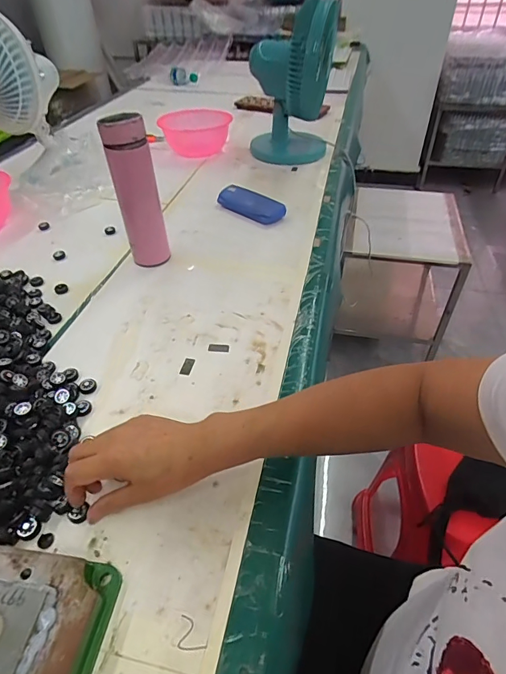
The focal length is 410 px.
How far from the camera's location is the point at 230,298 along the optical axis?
0.625 m

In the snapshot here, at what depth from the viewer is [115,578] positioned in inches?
13.66

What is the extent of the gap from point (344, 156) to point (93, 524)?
1.042 m

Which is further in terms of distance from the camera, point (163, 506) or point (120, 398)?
point (120, 398)

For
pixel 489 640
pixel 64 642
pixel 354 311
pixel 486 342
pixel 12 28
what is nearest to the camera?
pixel 489 640

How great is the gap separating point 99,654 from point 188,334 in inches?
14.11

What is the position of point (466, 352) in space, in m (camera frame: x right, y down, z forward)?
(0.902, 0.066, 1.721)

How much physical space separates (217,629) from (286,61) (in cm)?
99.8

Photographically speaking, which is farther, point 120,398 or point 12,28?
point 12,28

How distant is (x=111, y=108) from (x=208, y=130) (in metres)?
0.491

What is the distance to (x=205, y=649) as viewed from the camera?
31.3 cm

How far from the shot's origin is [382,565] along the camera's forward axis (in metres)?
0.541

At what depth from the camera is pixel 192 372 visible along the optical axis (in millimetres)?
521

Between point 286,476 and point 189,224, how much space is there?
54.6 cm

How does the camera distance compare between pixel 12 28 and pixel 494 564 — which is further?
pixel 12 28

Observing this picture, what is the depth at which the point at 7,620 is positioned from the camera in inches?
11.60

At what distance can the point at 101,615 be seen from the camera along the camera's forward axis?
0.320 meters

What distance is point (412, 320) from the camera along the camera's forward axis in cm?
163.7

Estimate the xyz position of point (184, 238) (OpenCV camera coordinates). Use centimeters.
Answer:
(-12.6, -18.1, 75.8)

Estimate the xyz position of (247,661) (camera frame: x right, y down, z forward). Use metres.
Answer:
(-0.004, 0.246, 0.306)

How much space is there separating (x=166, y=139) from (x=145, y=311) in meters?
0.693

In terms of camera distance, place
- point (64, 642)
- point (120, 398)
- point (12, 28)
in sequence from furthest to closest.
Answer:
point (12, 28), point (120, 398), point (64, 642)

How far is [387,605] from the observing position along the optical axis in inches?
20.65
